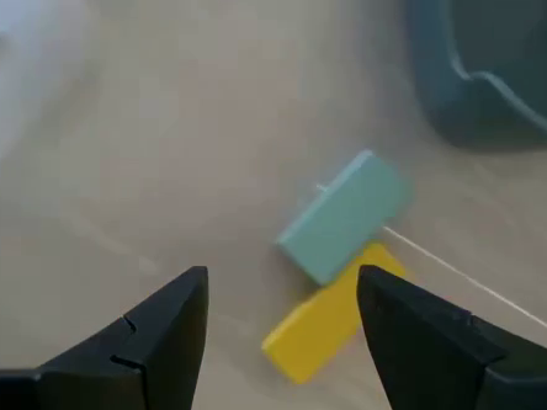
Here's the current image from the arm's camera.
I'm trying to aim at the yellow block at column 324, row 330 — tell me the sideways and up/down shift. Roughly is fine. 19 millimeters to the right and 50 millimeters down
Question for the scene: gripper goes 27 millimeters ahead in its facing direction — is the yellow block at column 324, row 330 still beyond it? Yes
Should the TCP slide left or right to align with the teal block at column 344, row 234? Right
How far from the camera would you say the teal block at column 344, row 234 is? Roughly is fine. Approx. 175 millimeters
